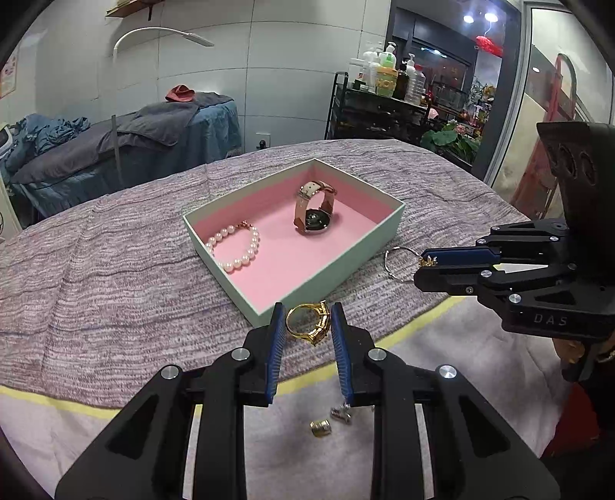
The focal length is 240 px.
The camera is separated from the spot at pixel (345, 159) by 42.6 centimeters.
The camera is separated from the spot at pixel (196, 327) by 19.1 centimeters.
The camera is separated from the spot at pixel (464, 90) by 319.5 centimeters.
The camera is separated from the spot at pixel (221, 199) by 25.0 centimeters.
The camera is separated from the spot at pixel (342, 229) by 28.7 centimeters.
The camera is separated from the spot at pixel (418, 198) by 34.1 centimeters.
